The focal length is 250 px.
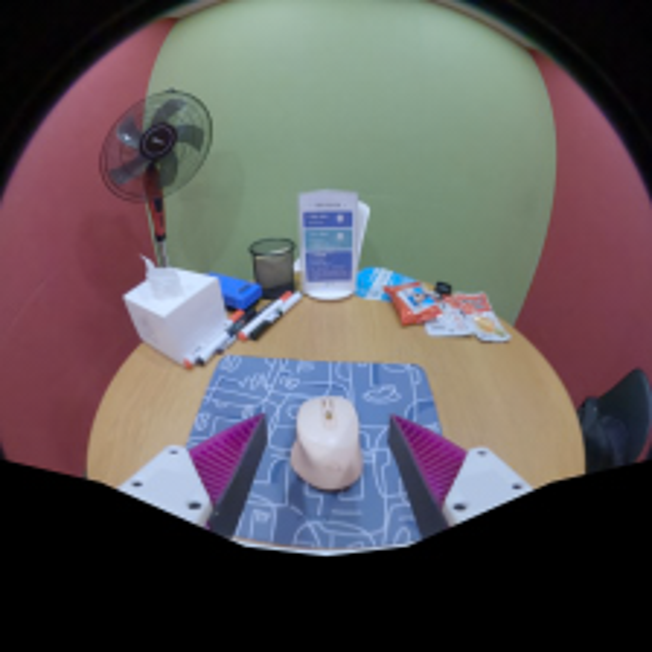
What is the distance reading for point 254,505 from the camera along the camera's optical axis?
7.70 inches

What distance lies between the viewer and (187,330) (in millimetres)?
333

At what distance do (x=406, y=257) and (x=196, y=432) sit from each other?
49.27 inches

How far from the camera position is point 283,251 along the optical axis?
45.5 centimetres

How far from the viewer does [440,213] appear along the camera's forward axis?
3.596ft

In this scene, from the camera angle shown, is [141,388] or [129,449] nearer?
[129,449]

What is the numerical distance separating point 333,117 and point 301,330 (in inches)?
40.14

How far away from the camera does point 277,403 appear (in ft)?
0.986

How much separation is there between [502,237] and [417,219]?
541 millimetres

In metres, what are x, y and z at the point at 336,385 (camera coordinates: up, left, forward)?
(-0.079, -0.013, 0.326)

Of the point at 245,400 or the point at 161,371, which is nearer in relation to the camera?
the point at 245,400

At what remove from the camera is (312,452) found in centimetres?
21.5

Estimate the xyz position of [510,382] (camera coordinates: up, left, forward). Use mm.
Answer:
(-94, -301, 327)

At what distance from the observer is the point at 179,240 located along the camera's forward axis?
1205 millimetres

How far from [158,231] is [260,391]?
86.7cm

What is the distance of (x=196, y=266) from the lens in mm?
1306

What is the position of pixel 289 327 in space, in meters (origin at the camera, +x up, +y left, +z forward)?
(-0.004, 0.062, 0.425)

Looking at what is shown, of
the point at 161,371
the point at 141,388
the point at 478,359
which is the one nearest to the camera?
the point at 141,388

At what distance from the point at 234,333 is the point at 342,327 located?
0.584 feet

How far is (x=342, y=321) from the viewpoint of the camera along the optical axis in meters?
0.443

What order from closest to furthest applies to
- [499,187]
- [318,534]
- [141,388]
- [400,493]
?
1. [318,534]
2. [400,493]
3. [141,388]
4. [499,187]

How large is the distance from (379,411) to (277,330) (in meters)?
0.216

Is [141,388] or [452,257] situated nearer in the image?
[141,388]
